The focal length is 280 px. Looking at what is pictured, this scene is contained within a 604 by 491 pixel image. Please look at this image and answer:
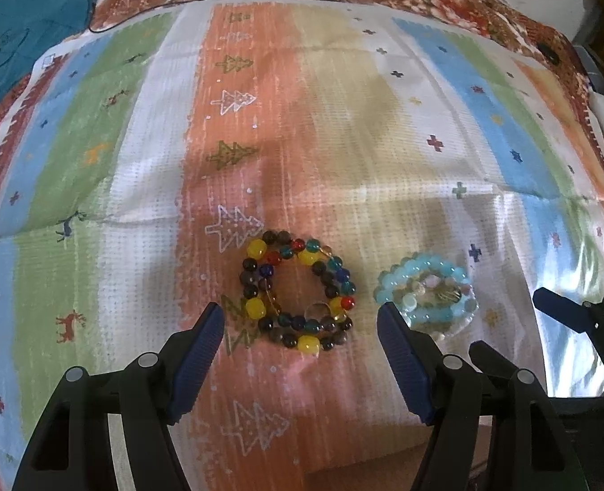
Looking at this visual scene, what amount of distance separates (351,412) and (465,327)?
10.8 centimetres

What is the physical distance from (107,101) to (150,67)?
0.217ft

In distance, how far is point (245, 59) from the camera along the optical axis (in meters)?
0.257

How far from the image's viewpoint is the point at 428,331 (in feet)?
0.572

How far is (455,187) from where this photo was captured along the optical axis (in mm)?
216

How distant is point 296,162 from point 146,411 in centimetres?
19.7

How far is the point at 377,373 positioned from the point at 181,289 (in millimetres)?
143

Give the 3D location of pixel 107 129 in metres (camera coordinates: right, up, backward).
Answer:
(-0.197, 0.116, -0.208)

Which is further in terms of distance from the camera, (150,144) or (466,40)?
(466,40)

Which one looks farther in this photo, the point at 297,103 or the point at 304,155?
the point at 297,103

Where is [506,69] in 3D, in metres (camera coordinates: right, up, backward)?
(0.430, 0.362, -0.361)

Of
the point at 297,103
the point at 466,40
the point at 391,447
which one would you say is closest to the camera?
the point at 391,447

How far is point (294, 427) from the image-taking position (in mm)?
147

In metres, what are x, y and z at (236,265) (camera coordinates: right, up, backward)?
(-0.044, -0.014, -0.183)

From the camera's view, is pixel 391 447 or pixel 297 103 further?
pixel 297 103

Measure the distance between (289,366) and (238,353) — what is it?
33 mm

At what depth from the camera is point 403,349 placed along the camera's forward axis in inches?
3.38

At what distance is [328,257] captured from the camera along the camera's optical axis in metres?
0.182

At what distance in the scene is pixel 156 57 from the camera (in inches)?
9.83

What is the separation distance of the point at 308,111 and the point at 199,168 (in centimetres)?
11.3

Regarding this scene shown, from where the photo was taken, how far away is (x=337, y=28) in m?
0.305

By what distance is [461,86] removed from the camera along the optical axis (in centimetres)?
28.7

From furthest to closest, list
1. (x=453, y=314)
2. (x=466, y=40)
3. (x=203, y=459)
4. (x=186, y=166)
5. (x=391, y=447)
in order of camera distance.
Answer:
1. (x=466, y=40)
2. (x=186, y=166)
3. (x=453, y=314)
4. (x=391, y=447)
5. (x=203, y=459)
